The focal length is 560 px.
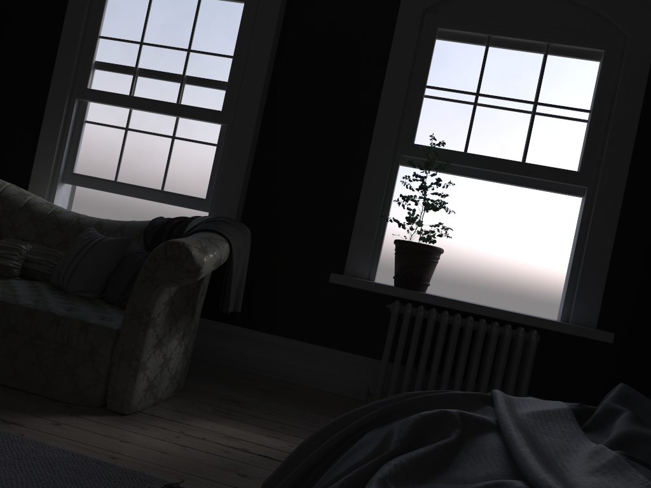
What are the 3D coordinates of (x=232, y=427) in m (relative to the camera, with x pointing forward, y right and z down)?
(3.07, -0.51, 0.94)

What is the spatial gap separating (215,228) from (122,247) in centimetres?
78

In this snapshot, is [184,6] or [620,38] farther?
[184,6]

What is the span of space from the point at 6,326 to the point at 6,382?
11.9 inches

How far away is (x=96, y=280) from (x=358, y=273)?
1.84 m

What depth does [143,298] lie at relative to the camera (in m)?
2.90

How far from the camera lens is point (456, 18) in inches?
168

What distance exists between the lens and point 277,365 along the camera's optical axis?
445 cm

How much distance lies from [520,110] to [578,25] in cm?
73

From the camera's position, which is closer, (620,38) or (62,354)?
(62,354)

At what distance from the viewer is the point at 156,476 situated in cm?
228

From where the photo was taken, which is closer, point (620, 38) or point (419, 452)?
point (419, 452)

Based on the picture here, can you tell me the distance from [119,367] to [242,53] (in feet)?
9.08

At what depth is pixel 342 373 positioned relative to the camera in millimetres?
4380

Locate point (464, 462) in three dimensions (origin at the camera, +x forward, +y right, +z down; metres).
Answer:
(1.21, 0.30, 0.45)

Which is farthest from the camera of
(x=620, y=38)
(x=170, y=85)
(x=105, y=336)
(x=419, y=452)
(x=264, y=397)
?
(x=170, y=85)

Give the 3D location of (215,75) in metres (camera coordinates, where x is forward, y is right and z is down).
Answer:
(4.58, -0.89, -1.46)

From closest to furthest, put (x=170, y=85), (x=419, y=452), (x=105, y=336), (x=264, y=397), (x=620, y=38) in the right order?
1. (x=419, y=452)
2. (x=105, y=336)
3. (x=264, y=397)
4. (x=620, y=38)
5. (x=170, y=85)

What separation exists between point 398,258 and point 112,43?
301 cm

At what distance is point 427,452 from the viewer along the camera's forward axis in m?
1.16

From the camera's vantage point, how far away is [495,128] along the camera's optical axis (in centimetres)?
421

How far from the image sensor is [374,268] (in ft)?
14.1

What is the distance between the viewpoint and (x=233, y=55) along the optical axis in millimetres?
4545
